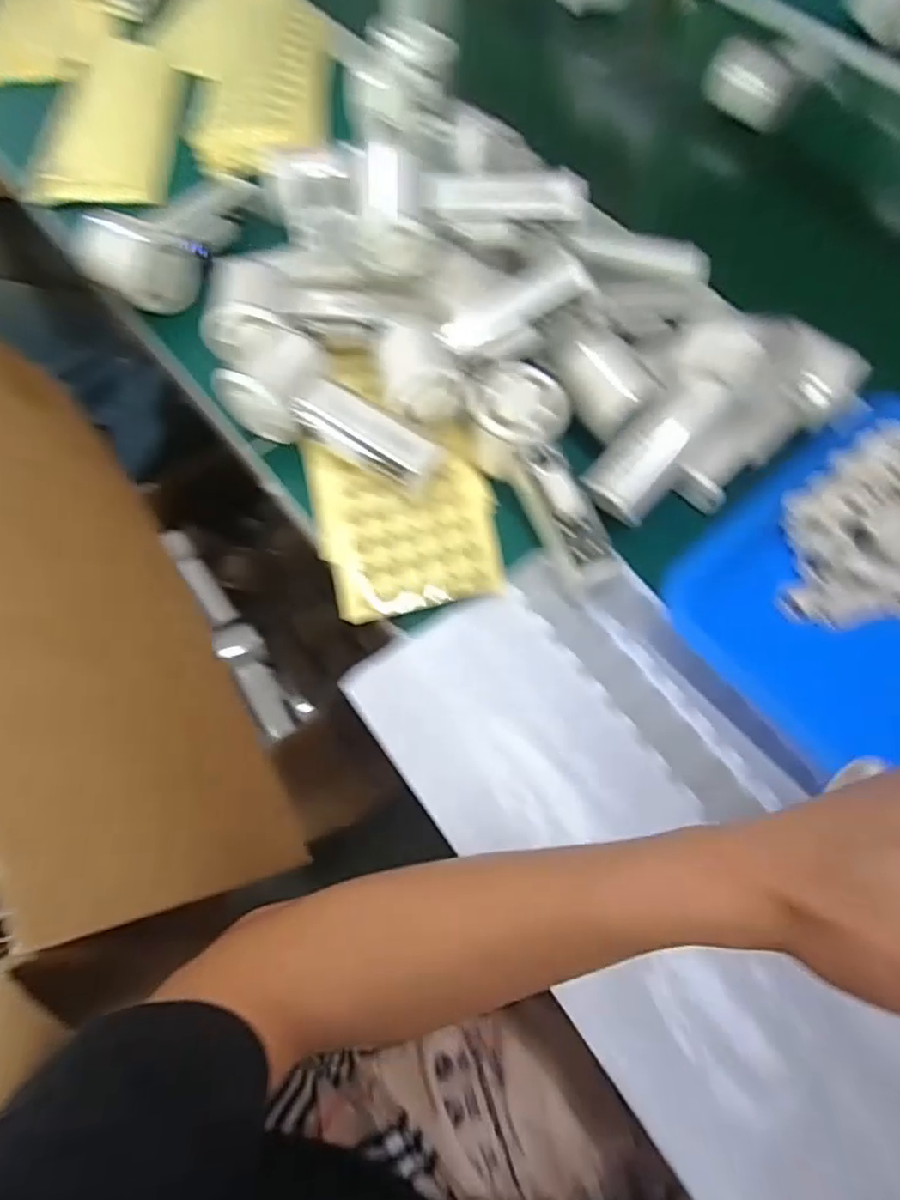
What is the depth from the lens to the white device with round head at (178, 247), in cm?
52.4
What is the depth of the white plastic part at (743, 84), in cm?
61.5
